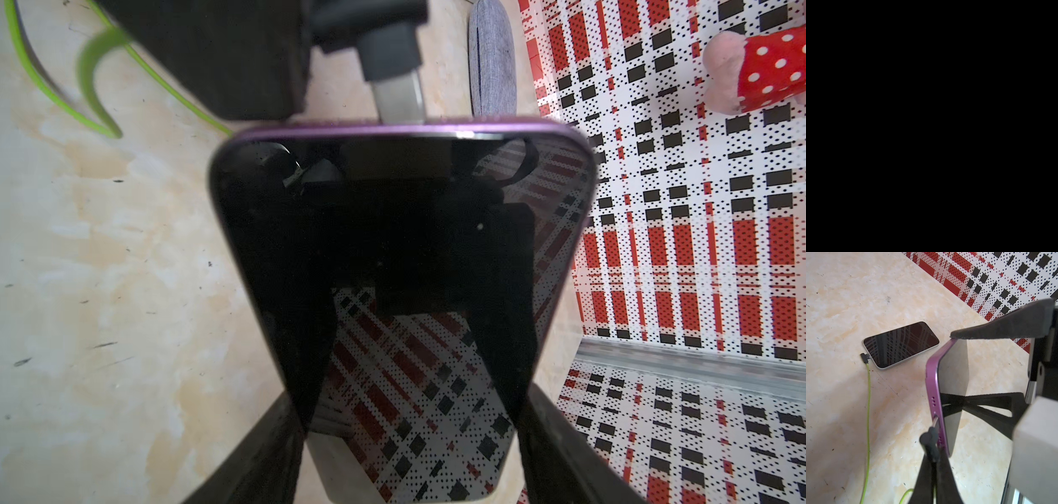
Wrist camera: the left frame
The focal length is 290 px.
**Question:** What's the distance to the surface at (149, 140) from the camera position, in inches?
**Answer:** The depth is 5.7 in.

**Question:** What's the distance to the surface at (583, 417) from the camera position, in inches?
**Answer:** The depth is 19.9 in.

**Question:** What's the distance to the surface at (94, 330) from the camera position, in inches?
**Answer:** The depth is 5.0 in.

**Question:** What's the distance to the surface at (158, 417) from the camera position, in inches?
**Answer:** The depth is 5.5 in.

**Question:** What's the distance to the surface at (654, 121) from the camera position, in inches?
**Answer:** The depth is 17.8 in.

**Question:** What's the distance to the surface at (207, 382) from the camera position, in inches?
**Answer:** The depth is 6.1 in.

